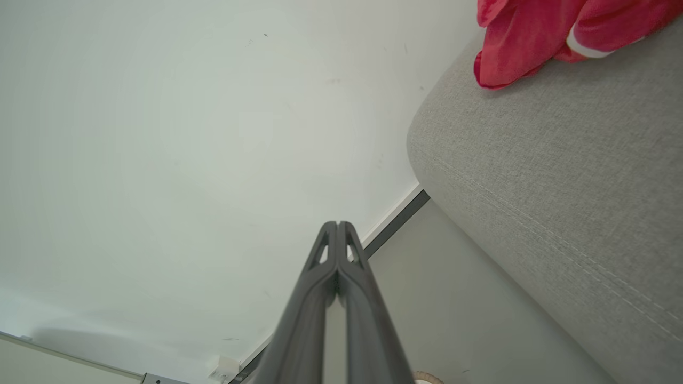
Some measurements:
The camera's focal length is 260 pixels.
- I need to know: is pixel x=125, y=46 nearer the camera than the seat near x=561, y=175 is? Return a boolean.
= False
- Which sits in front relative to the camera, pixel x=542, y=318 or pixel x=391, y=49?
= pixel x=542, y=318
- Is pixel x=111, y=320 more distant from the camera than 400 mm? Return a boolean.
= True
- depth of pixel x=167, y=175
(in millimeters)
= 635
